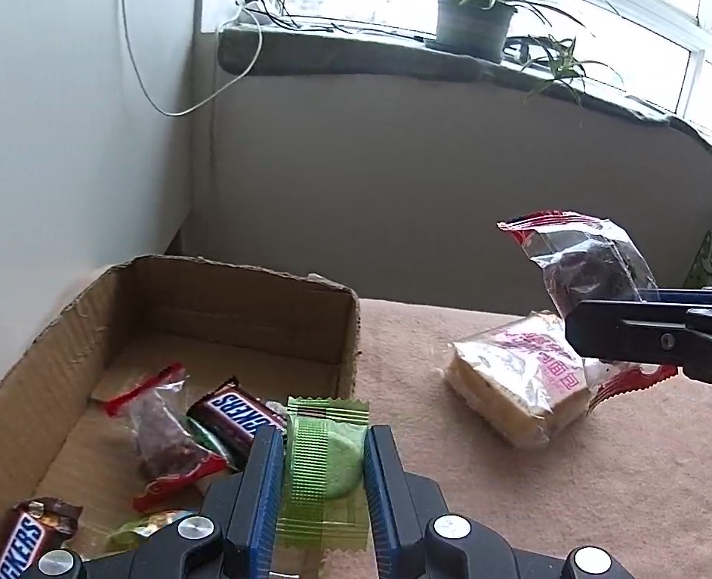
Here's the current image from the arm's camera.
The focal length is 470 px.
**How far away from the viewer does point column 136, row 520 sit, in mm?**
The camera is 191 millimeters from point column 136, row 520.

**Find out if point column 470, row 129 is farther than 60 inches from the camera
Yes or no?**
no

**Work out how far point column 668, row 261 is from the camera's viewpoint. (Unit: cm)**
89.6 centimeters.

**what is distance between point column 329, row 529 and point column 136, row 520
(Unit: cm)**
It comes to 14.4 centimeters.

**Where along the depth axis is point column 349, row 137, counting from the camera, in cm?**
Close to 73.7 centimeters.

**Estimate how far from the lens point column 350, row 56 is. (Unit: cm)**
It's 66.7 centimeters away.

